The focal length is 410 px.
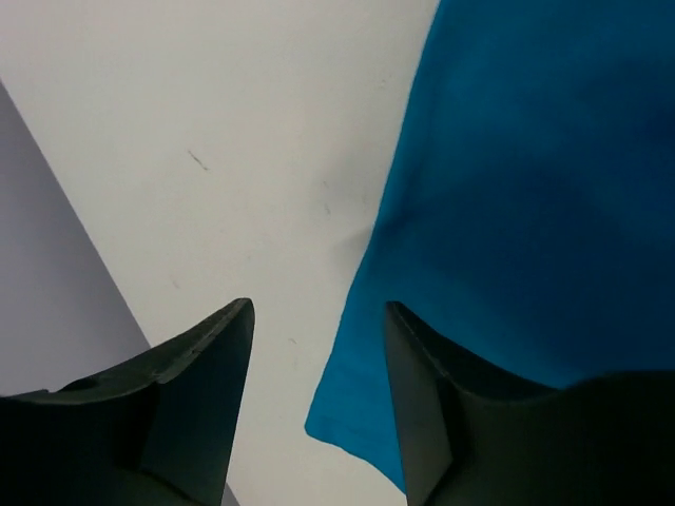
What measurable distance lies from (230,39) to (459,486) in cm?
18.9

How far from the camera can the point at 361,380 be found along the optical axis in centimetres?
21.5

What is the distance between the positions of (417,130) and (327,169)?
0.149ft

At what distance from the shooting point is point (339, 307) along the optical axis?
0.673ft

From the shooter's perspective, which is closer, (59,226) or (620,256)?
(620,256)

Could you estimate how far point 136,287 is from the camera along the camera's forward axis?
33.8cm

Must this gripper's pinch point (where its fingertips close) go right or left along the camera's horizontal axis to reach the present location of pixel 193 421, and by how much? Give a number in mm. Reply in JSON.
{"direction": "left", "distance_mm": 25}

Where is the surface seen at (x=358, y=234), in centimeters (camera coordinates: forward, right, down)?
(18.0, 1.1, -1.1)

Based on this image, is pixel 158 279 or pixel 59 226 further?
pixel 59 226

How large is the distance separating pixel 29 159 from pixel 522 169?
0.436 metres

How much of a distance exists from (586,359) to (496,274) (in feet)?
0.136

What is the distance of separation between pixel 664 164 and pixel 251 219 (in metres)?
0.172

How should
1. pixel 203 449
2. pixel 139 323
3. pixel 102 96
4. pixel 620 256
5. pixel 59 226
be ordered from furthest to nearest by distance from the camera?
pixel 59 226 → pixel 139 323 → pixel 102 96 → pixel 620 256 → pixel 203 449

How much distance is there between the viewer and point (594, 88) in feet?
0.362

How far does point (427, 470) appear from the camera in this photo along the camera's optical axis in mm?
87

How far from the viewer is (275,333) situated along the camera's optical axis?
24.6 centimetres

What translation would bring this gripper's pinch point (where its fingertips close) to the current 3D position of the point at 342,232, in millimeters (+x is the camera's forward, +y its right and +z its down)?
(36, 10, -29)

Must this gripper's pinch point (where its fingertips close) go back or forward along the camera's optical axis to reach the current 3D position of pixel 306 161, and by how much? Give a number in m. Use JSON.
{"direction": "forward", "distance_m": 0.033}

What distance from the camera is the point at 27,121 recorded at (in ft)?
1.134

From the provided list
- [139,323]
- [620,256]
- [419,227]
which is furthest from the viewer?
[139,323]

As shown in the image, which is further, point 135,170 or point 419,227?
point 135,170

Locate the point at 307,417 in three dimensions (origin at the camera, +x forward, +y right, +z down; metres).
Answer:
(0.251, -0.016, 0.097)

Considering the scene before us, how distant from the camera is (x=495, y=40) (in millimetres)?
121

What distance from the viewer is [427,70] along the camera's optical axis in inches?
5.33

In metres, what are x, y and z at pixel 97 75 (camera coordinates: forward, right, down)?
(0.256, -0.148, -0.115)

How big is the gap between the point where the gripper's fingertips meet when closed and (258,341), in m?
0.122

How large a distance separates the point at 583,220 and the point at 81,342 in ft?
1.345
